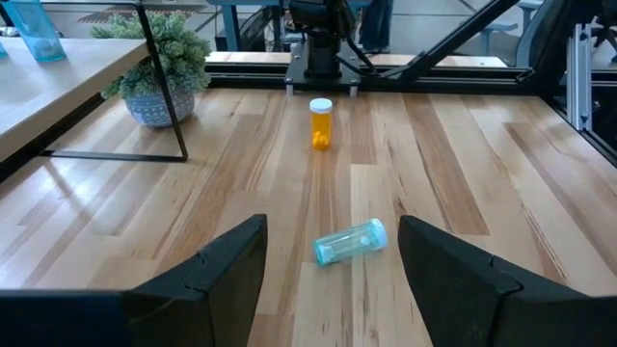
As seen in the photo, from the blue bottle located at (x=350, y=244) the gripper is off to the left.
In camera directions, the orange bottle located at (x=322, y=120) must be moved to the blue bottle located at (x=350, y=244) by 0.8 inches to the right, 5.0 inches down and 4.2 inches back.
